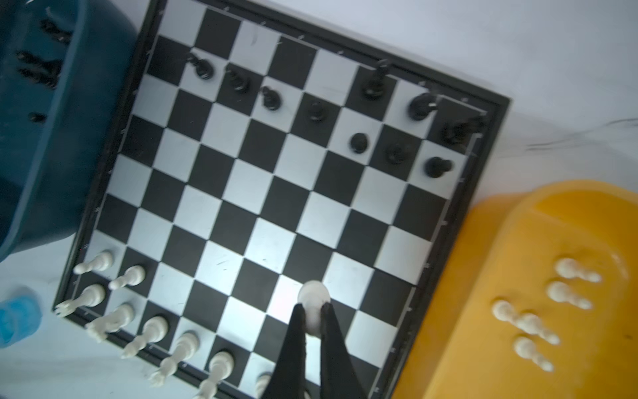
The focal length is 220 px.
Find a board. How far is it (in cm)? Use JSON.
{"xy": [238, 198], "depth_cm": 19.6}
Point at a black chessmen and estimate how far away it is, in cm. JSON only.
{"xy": [437, 165], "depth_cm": 17.3}
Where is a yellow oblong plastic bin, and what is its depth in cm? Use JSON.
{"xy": [575, 219], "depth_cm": 17.9}
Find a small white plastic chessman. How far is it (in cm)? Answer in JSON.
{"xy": [156, 326], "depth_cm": 19.7}
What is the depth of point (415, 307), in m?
0.185
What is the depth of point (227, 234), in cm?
19.7
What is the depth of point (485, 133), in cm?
17.9
